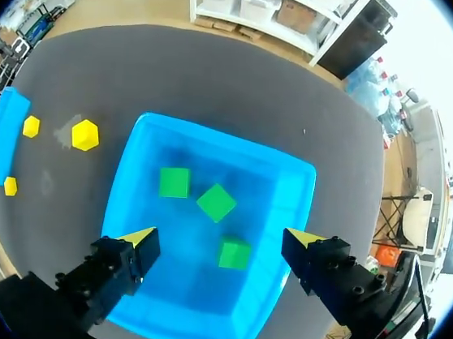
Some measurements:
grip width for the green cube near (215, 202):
0.028 m.
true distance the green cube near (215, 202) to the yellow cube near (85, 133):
0.190 m.
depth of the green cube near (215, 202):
0.163 m.
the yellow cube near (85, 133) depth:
0.162 m.
